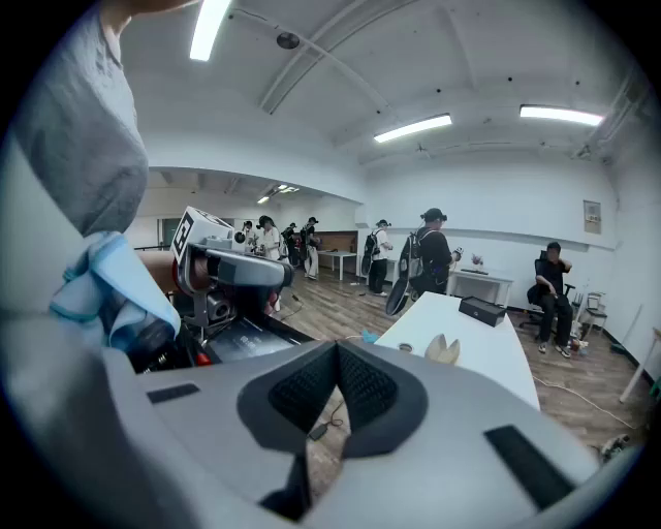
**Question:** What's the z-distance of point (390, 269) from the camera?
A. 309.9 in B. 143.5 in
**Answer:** B.

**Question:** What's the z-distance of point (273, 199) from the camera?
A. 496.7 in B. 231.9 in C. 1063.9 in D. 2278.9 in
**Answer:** B.

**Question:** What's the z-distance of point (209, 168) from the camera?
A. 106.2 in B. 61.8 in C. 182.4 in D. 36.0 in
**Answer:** B.

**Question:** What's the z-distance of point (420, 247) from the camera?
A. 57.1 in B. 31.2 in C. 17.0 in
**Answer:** A.

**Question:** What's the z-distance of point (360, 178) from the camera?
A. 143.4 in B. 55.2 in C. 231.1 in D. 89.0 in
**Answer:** A.

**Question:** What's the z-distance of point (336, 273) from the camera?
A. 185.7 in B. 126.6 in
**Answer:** A.

